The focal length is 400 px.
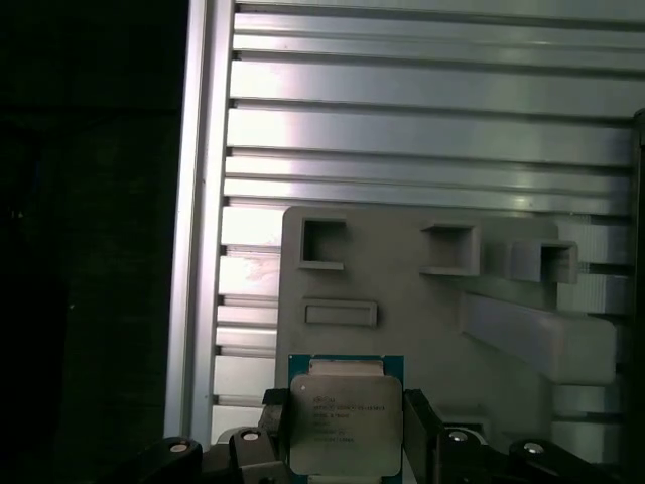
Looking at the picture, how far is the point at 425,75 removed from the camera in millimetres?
324

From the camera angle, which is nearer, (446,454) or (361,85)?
(446,454)

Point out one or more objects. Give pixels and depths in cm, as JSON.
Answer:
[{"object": "grey fixture", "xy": [423, 303], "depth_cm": 31.2}, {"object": "cpu", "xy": [347, 424], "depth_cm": 14.9}]

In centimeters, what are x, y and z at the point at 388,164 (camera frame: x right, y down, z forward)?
(5.5, -6.5, 32.2)

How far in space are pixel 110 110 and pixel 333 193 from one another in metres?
1.101

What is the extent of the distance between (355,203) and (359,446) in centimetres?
20.5

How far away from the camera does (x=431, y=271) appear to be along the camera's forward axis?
279mm

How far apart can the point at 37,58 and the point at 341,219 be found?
133.2 centimetres

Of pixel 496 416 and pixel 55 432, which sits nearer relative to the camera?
pixel 496 416

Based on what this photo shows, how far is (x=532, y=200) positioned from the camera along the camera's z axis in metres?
0.321

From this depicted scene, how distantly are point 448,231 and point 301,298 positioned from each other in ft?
0.406

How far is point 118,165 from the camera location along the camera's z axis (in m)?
1.154

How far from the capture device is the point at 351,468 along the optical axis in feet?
0.489

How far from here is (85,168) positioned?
1156 millimetres

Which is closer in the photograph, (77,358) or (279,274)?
(279,274)

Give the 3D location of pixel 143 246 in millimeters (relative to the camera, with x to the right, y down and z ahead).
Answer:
(-509, 1, 1147)

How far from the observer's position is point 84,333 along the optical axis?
3.741ft

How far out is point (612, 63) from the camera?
322 millimetres
